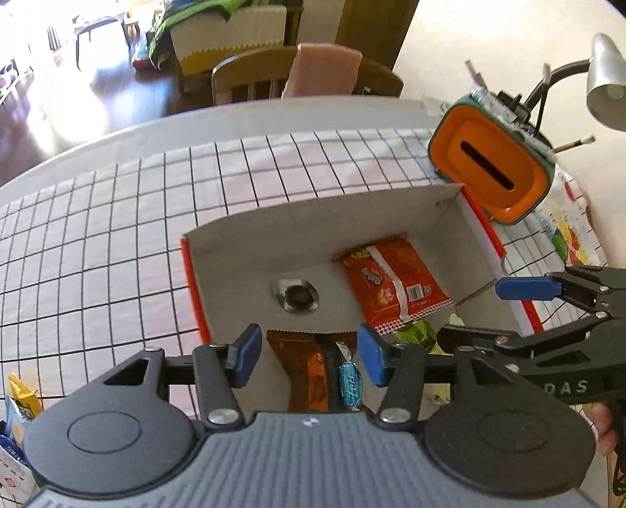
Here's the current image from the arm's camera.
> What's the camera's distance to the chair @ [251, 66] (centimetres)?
Somewhere near 52.3 cm.
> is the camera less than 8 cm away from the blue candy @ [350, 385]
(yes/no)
no
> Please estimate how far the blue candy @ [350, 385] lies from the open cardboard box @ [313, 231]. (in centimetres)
13.4 cm
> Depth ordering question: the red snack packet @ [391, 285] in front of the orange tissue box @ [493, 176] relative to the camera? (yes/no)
yes
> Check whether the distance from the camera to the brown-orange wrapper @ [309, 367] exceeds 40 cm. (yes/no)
no
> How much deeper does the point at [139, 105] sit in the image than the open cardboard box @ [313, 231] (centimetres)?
133.4 cm farther.
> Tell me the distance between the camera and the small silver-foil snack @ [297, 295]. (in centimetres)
Estimated at 29.1 cm.
